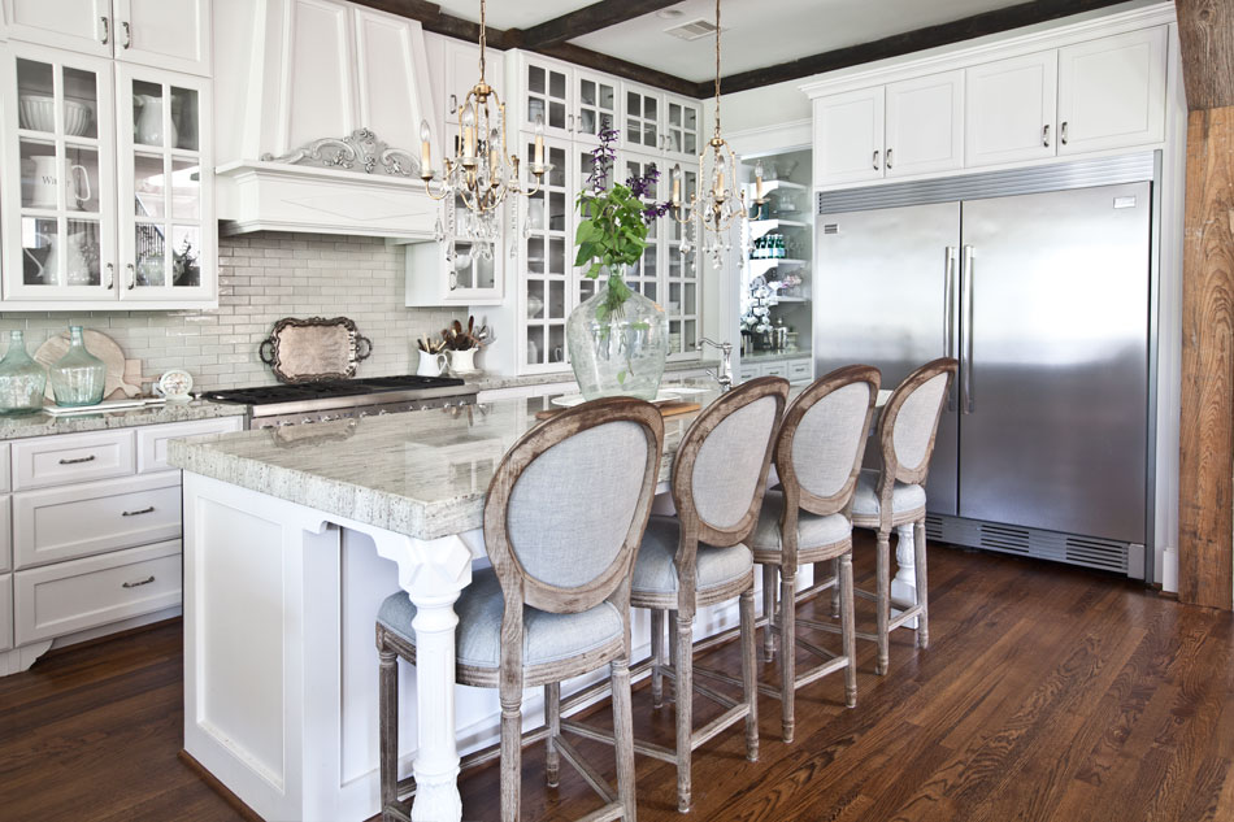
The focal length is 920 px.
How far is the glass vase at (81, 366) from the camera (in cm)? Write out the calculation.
Endpoints: (75, 325), (75, 407)
Physical size: about 30.9 cm
Apparent size = 407 - 325 = 82 px
Distance from the camera = focal length * physical size / apparent size = 920 * 30.9 / 82 = 346.7 cm
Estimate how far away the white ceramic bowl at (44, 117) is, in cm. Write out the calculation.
Endpoints: (20, 110), (90, 120)
Physical size: about 25.9 cm
Apparent size = sqrt((90 - 20)^2 + (120 - 110)^2) = 71 px
Distance from the camera = focal length * physical size / apparent size = 920 * 25.9 / 71 = 335.6 cm
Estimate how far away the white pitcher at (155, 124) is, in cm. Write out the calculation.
Endpoints: (155, 96), (155, 146)
Physical size: about 19.7 cm
Apparent size = 146 - 96 = 50 px
Distance from the camera = focal length * physical size / apparent size = 920 * 19.7 / 50 = 362.5 cm
